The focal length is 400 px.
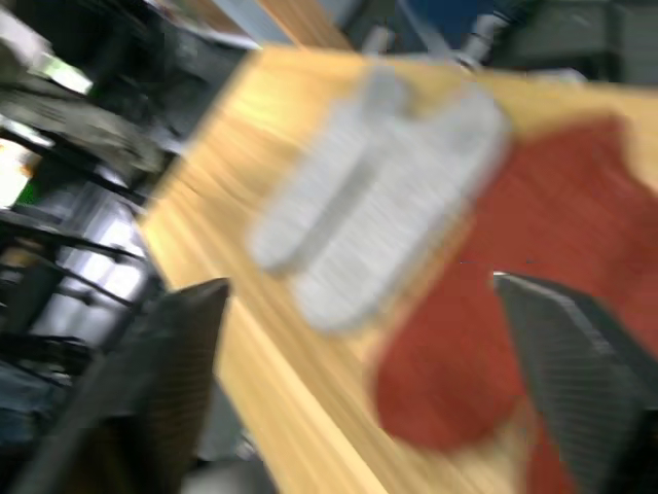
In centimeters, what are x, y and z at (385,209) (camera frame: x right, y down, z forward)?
(3.9, -2.5, 28.5)

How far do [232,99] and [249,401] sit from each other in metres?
0.402

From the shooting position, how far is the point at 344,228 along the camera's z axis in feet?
0.984

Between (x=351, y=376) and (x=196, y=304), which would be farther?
(x=351, y=376)

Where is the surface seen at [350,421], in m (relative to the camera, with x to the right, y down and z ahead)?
(0.012, 0.107, 0.243)

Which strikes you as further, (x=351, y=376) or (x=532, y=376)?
(x=351, y=376)

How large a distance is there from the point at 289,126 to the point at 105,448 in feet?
1.269

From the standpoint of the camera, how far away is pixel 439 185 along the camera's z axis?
10.47 inches

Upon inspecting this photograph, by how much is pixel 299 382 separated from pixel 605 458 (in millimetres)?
233

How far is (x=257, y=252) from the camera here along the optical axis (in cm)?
35.3

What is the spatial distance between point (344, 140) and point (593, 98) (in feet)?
0.579

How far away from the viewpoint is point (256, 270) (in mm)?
358

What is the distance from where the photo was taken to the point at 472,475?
0.626 ft

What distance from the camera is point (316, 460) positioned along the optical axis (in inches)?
9.67

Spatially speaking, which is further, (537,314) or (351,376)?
(351,376)

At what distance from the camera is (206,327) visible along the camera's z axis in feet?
0.279

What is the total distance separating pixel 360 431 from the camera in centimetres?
23.6

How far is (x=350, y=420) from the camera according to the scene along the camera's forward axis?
0.243 metres

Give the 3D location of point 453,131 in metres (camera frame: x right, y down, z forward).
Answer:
(0.086, -0.079, 0.276)

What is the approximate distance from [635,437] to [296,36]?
0.491 metres

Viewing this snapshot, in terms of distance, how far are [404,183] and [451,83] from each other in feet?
0.288
